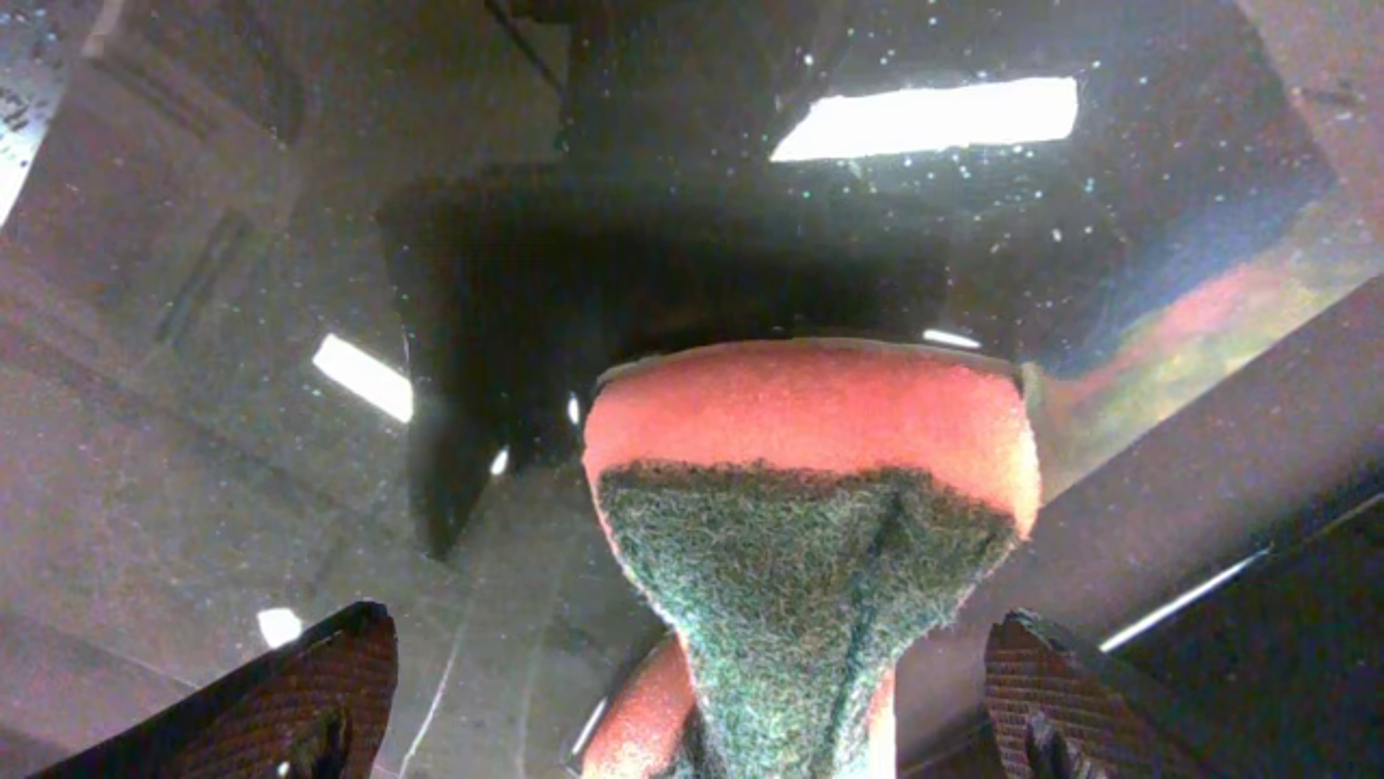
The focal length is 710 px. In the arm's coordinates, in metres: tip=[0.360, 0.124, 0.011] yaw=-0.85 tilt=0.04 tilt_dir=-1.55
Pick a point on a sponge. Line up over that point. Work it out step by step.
Sponge: pixel (814, 466)
Going straight down, the gripper lands at: (686, 640)
Error right in the image ≈ 0.012 m
Error up in the image ≈ 0.036 m
Image right, in the arm's axes = (cos(yaw), sin(yaw)) = (cos(-0.85), sin(-0.85)) = (0.660, -0.751)
Image up, in the arm's axes = (-sin(yaw), cos(yaw)) = (0.751, 0.660)
Move = error right × image right + error up × image up = 0.012 × (0.660, -0.751) + 0.036 × (0.751, 0.660) = (0.035, 0.015) m
Target = tip + move = (0.360, 0.124) + (0.035, 0.015) = (0.395, 0.139) m
Distance to move = √(0.035² + 0.015²) = 0.038 m
Already lined up (within 0.02 m)? 0.038 ≥ 0.02, so no
